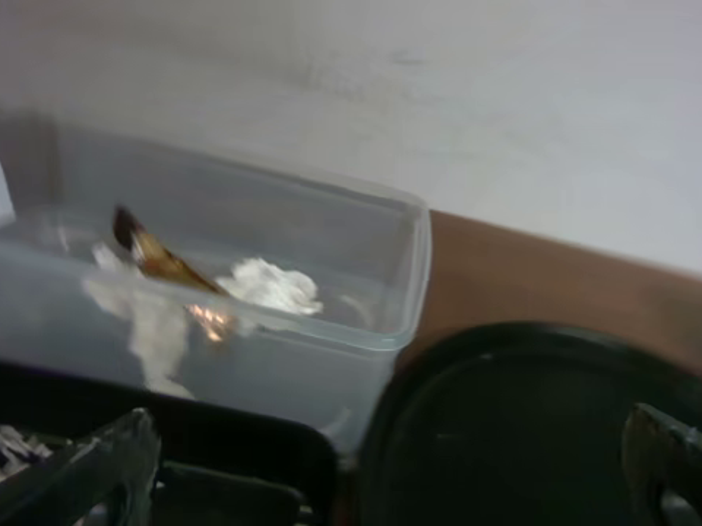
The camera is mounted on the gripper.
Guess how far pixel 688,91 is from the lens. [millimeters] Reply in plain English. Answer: Roughly 504 millimeters.
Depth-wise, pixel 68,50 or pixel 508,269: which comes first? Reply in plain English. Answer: Pixel 508,269 is closer.
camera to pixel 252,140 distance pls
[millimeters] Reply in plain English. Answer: Its depth is about 630 millimeters.
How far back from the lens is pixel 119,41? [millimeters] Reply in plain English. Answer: The camera is 596 millimeters from pixel 119,41.
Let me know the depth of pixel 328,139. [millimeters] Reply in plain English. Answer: 612 millimeters, roughly.
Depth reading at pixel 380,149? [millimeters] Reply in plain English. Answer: 606 millimeters, roughly.
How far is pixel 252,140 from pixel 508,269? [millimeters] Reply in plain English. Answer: Somewhere around 362 millimeters.
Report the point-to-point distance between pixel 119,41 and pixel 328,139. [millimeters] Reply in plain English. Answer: That's roughly 272 millimeters.
